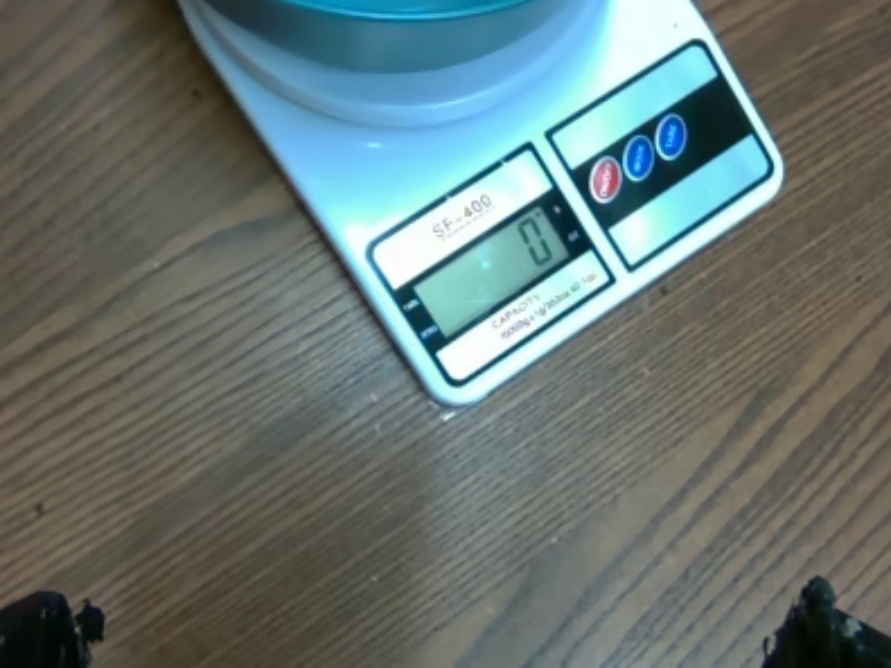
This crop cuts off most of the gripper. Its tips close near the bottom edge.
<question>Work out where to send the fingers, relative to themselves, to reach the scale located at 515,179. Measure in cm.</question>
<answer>2.5 cm right; 2.3 cm up; 17.9 cm forward</answer>
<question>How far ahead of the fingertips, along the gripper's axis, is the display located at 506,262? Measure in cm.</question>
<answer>roughly 16.8 cm</answer>
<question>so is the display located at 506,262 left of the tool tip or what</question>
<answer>no</answer>
